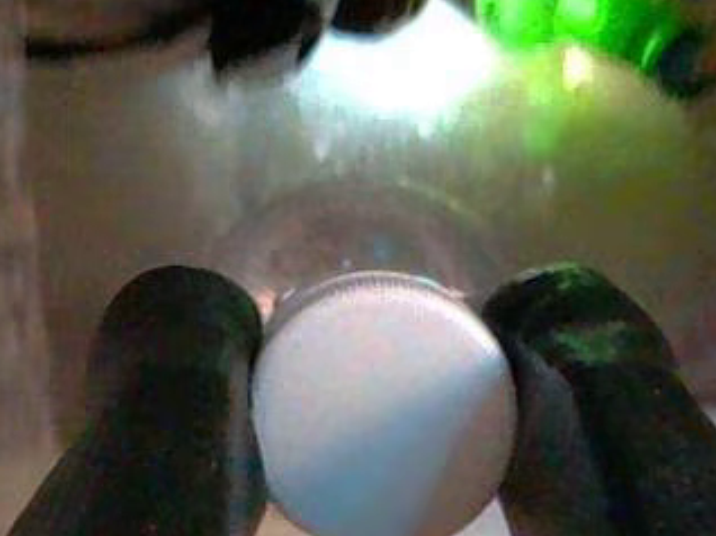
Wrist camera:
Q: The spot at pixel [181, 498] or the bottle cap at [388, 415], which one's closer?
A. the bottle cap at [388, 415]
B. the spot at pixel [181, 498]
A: B. the spot at pixel [181, 498]
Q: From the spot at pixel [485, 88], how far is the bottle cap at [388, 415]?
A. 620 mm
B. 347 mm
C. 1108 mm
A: B. 347 mm
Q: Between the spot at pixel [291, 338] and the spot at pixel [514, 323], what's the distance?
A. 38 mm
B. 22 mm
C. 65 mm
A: B. 22 mm
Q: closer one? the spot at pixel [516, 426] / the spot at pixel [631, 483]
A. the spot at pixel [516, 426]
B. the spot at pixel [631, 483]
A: B. the spot at pixel [631, 483]
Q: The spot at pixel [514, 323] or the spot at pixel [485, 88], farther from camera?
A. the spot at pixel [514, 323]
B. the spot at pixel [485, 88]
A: B. the spot at pixel [485, 88]
